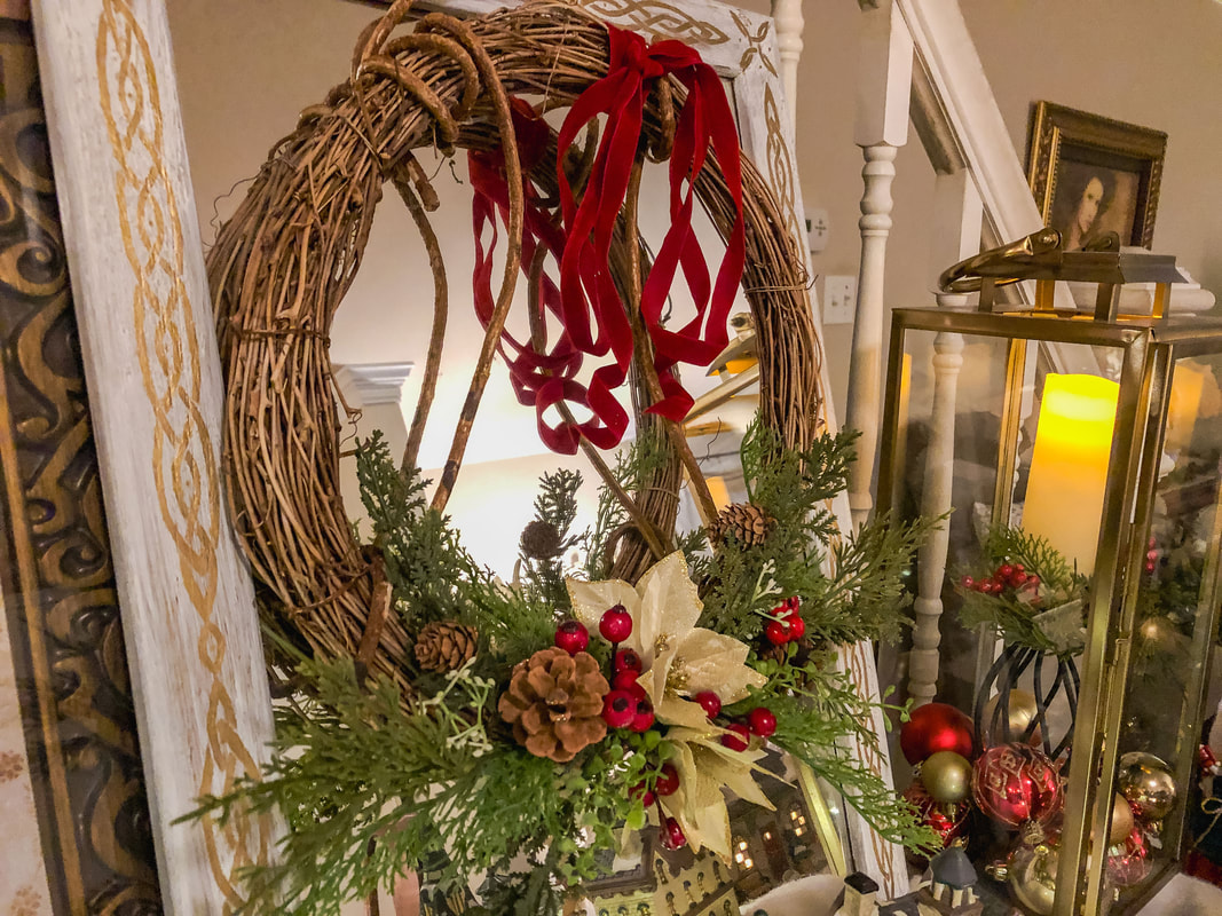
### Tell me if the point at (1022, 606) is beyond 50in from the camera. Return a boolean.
False

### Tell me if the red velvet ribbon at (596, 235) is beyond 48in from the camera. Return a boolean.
False

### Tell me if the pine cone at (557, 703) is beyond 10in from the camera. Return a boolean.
True

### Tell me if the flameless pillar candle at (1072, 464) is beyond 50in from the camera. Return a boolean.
False

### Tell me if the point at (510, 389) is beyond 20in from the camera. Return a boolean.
True

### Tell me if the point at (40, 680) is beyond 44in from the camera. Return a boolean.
False

